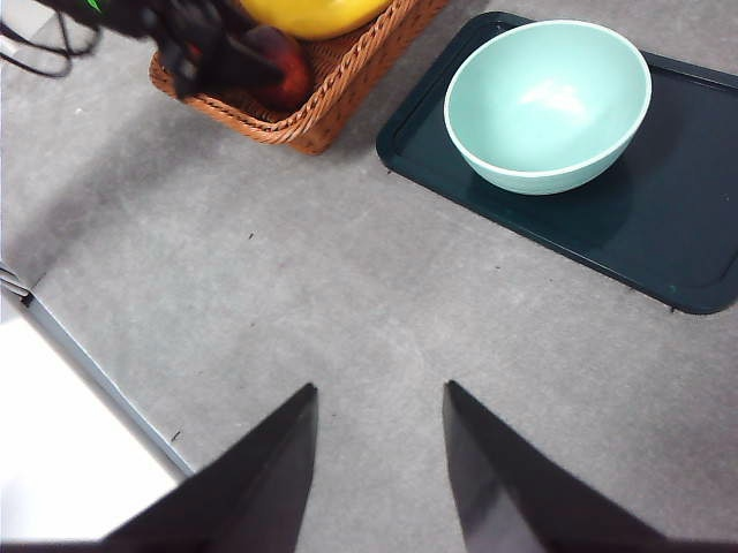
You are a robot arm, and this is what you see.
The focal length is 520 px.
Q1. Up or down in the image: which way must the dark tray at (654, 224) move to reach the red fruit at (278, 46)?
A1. up

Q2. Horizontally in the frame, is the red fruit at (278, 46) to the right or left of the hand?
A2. left

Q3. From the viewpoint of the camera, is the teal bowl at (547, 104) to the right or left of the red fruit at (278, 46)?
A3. right

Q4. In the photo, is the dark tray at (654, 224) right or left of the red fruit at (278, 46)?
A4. right

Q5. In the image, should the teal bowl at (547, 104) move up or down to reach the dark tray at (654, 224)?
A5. down

